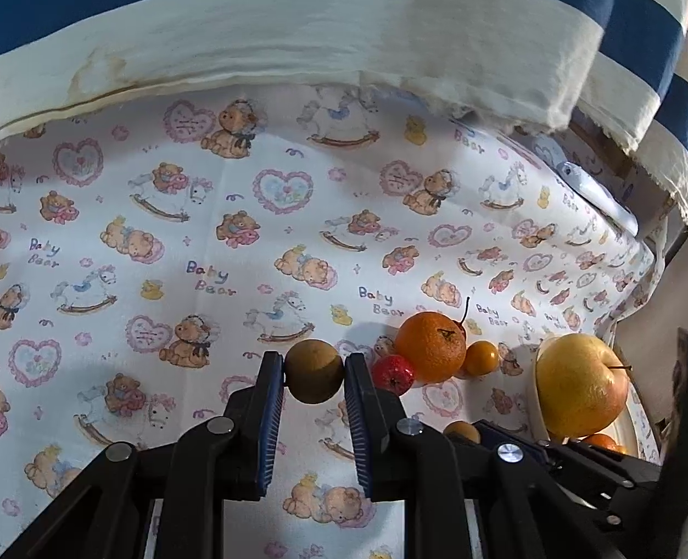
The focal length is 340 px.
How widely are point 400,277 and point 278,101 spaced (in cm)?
17.8

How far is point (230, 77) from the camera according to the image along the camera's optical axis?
0.114m

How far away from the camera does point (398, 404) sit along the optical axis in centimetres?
9.4

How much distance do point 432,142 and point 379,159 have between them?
0.037 m

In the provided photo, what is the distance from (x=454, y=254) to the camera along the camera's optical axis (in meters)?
0.284

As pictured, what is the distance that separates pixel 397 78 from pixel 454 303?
23.6cm

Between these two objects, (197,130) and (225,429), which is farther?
(197,130)

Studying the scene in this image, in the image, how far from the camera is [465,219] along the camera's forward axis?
9.51 inches

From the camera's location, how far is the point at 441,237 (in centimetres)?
25.5

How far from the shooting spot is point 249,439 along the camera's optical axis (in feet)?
0.250

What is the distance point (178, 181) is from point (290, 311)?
11.3 centimetres

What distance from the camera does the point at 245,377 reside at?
0.181m

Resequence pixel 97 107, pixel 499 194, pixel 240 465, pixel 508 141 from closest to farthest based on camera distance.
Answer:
pixel 240 465
pixel 97 107
pixel 499 194
pixel 508 141

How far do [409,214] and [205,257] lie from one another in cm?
14.7

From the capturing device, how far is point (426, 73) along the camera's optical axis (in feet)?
0.336

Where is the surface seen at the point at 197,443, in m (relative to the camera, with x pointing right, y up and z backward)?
(-0.035, -0.040, -0.070)

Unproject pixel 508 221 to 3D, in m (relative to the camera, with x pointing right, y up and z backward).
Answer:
(0.134, 0.046, -0.249)

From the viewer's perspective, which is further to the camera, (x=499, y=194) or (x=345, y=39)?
(x=499, y=194)

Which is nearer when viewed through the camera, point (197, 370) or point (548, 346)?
point (197, 370)

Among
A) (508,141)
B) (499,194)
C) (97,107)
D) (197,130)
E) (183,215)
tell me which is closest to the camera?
(97,107)

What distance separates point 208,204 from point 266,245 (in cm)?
5.4

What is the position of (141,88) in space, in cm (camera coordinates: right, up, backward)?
(-8.0, 7.8, -10.2)

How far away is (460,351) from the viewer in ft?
0.705
